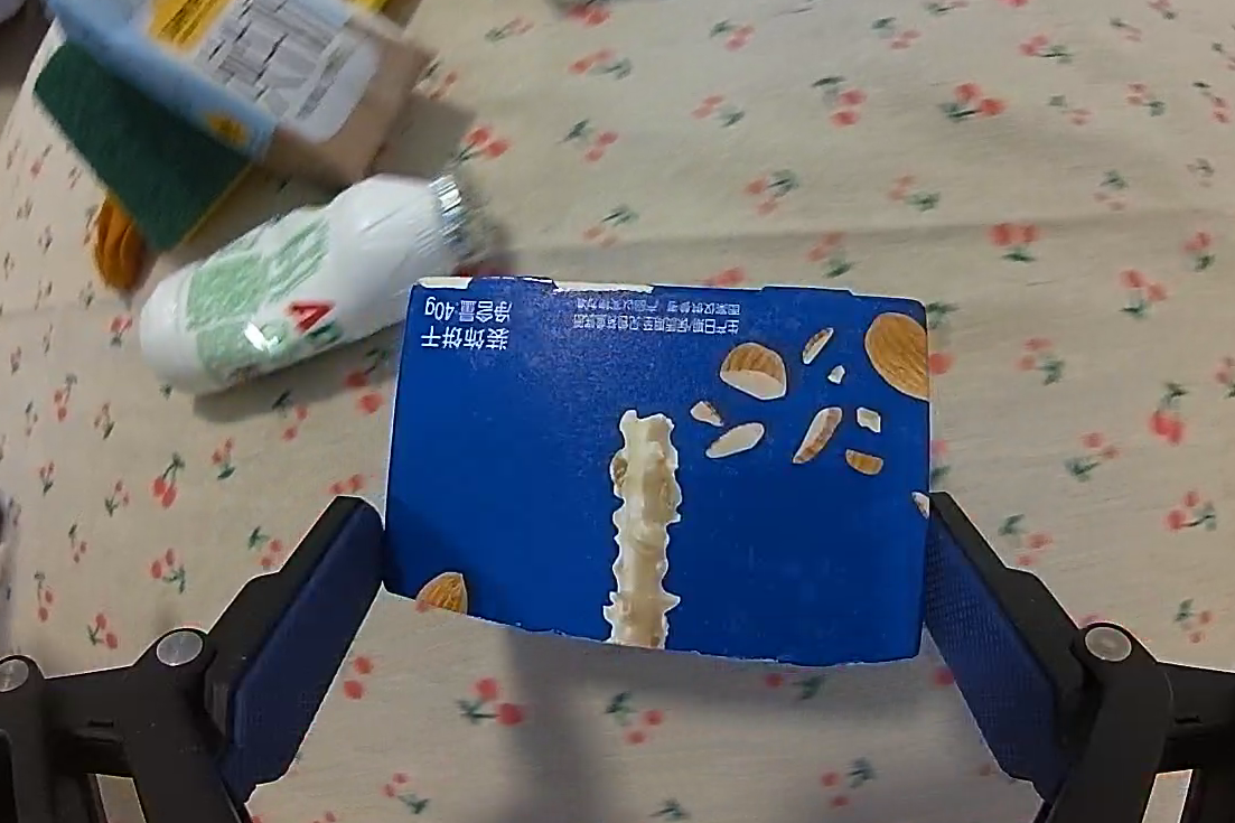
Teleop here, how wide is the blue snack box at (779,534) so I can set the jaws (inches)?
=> ~2.2 inches
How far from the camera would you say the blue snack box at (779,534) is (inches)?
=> ~3.9 inches
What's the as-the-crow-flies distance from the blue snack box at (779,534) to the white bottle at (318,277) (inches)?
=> ~5.1 inches
